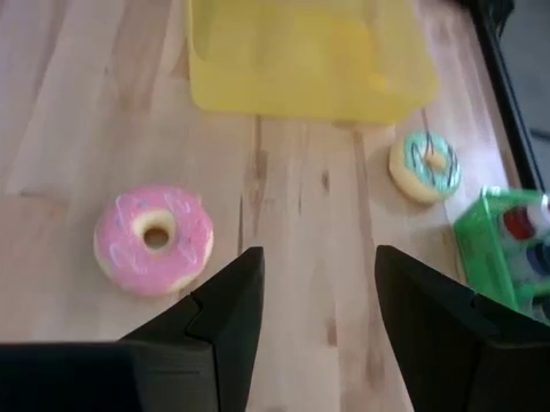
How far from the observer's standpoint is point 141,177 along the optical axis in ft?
1.021

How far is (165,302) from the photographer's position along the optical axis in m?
0.280

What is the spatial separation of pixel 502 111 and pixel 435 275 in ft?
1.722

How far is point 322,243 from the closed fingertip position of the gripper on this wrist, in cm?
23.3

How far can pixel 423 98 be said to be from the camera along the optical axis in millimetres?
373

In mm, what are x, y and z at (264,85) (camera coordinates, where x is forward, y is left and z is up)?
(327, 9, 106)

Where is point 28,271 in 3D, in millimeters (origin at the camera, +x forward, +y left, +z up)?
(261, 169, -45)

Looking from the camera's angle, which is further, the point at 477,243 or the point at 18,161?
the point at 477,243

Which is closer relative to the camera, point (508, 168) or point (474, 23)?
point (508, 168)

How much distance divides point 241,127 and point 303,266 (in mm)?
145

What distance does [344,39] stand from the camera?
0.461m

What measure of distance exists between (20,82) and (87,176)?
0.101 m

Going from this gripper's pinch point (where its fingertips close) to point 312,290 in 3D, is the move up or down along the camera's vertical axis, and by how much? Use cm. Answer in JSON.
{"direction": "down", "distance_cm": 5.4}

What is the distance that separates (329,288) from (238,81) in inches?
7.68

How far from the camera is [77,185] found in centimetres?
29.3

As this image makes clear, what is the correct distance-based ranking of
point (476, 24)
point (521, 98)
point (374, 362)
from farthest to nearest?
point (521, 98)
point (476, 24)
point (374, 362)

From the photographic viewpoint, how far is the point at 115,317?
0.266 m

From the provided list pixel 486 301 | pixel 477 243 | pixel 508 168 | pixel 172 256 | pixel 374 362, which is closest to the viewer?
pixel 486 301

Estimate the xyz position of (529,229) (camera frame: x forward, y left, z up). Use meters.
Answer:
(0.316, -0.226, -0.021)

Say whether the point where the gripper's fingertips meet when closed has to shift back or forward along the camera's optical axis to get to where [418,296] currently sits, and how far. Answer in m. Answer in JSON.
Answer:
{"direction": "back", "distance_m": 0.032}

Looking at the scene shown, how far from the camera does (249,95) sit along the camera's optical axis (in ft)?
1.116

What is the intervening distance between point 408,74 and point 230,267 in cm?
39.4

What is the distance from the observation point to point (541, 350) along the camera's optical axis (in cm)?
4.4

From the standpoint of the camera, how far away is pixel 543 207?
0.306 metres

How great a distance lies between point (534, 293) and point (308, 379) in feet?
0.704

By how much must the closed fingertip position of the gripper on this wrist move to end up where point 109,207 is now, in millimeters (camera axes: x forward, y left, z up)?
(160, 133, 16)

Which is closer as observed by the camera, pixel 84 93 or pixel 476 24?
pixel 84 93
